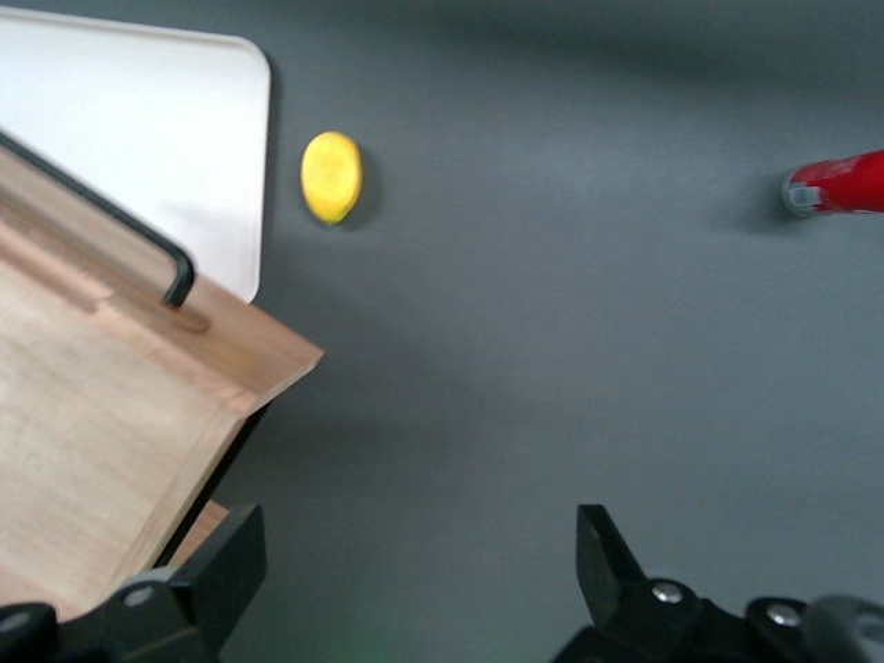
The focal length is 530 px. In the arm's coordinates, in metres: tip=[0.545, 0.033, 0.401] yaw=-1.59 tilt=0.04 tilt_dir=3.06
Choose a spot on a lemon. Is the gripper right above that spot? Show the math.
Lemon: pixel (329, 165)
Spot straight below the gripper: (442, 315)
Error right in the image ~ -0.102 m
Error up in the image ~ 0.152 m
Image right, in the arm's axes = (cos(yaw), sin(yaw)) = (cos(-1.59), sin(-1.59)) = (-0.019, -1.000)
Image up, in the arm's axes = (-sin(yaw), cos(yaw)) = (1.000, -0.019)
Move = error right * image right + error up * image up = -0.102 * (-0.019, -1.000) + 0.152 * (1.000, -0.019) = (0.154, 0.099) m
Goal = tip + move = (0.545, 0.033) + (0.154, 0.099) = (0.699, 0.132) m
Length of the move = sqrt(0.154**2 + 0.099**2) = 0.183 m
Lined up (within 0.02 m)? 0.183 >= 0.02, so no
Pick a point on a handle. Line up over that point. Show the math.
Handle: pixel (185, 275)
Spot straight below the gripper: (442, 315)
Error right in the image ~ -0.140 m
Error up in the image ~ 0.063 m
Image right, in the arm's axes = (cos(yaw), sin(yaw)) = (cos(-1.59), sin(-1.59)) = (-0.019, -1.000)
Image up, in the arm's axes = (-sin(yaw), cos(yaw)) = (1.000, -0.019)
Move = error right * image right + error up * image up = -0.140 * (-0.019, -1.000) + 0.063 * (1.000, -0.019) = (0.066, 0.139) m
Goal = tip + move = (0.545, 0.033) + (0.066, 0.139) = (0.611, 0.172) m
Length of the move = sqrt(0.066**2 + 0.139**2) = 0.154 m
Lined up to begin with (within 0.02 m)? 0.154 >= 0.02, so no
